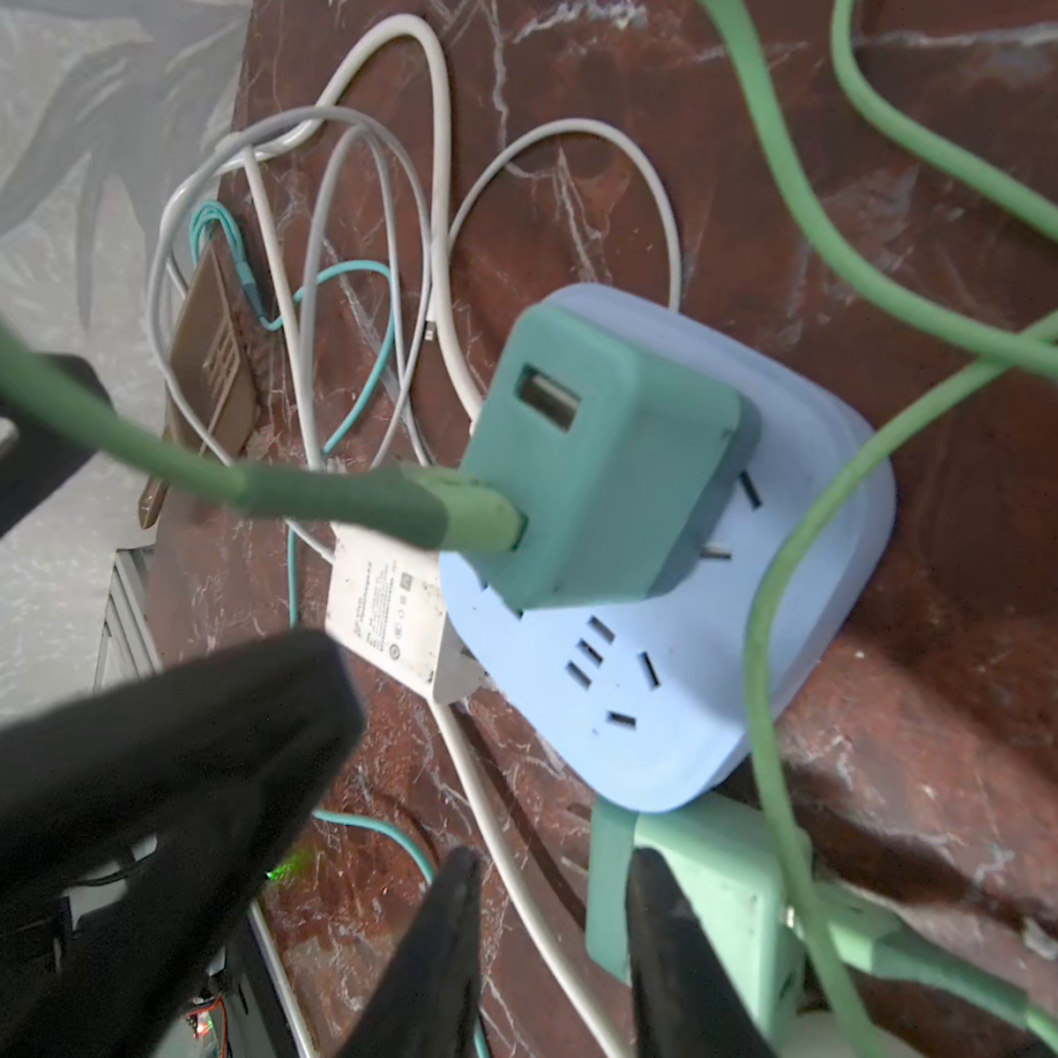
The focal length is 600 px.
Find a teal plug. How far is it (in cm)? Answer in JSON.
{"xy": [610, 443], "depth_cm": 8.2}
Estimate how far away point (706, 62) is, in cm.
15.4
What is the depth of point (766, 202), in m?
0.144
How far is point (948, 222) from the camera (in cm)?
11.9
